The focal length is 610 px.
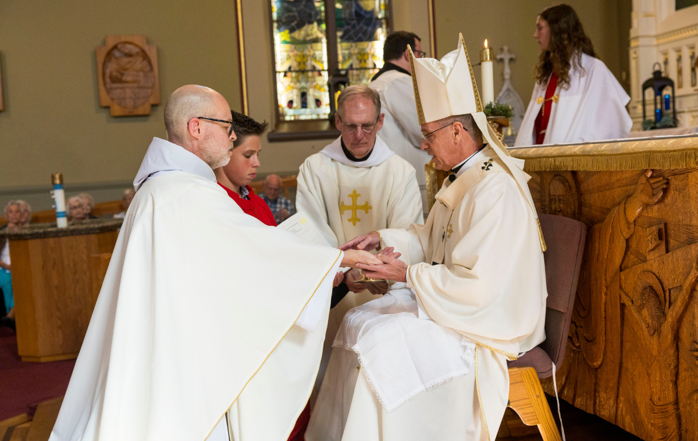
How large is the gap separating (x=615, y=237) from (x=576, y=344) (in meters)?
0.58

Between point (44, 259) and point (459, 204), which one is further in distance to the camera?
point (44, 259)

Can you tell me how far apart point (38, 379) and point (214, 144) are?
313 cm

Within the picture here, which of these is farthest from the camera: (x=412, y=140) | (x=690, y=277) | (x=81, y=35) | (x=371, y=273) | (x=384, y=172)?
(x=81, y=35)

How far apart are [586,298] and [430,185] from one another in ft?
4.79

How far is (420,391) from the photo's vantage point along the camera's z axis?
7.14ft

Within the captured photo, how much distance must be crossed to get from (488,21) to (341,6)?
209 centimetres

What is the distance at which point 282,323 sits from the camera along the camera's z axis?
207cm

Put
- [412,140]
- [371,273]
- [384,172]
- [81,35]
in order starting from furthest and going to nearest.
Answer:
[81,35]
[412,140]
[384,172]
[371,273]

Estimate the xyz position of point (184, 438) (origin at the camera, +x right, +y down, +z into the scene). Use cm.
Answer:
(-53, 70, 194)

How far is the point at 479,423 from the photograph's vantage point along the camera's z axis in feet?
7.41

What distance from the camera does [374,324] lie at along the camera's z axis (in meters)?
2.30

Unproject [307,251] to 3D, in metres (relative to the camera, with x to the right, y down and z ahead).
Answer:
(-0.15, 0.11, 2.17)

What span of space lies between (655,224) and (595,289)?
0.44 metres

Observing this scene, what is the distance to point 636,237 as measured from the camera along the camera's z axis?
88.4 inches

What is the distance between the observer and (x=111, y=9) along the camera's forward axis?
780cm

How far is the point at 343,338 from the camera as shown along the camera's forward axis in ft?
8.12

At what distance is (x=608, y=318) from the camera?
2.44 m

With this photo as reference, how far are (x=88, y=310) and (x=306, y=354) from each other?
11.0 feet

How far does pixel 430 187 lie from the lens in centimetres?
384

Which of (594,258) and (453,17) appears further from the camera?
(453,17)

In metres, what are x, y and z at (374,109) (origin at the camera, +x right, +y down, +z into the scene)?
(0.14, -0.59, 3.20)

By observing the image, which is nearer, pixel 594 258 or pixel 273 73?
pixel 594 258
